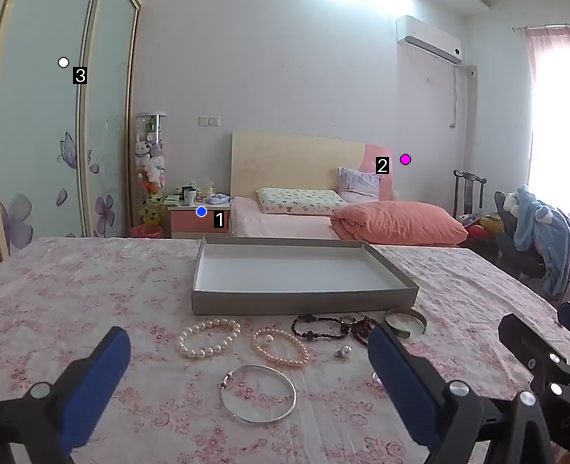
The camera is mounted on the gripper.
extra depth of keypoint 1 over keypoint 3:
1.1 m
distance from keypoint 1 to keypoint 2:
2.1 m
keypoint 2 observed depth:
2.7 m
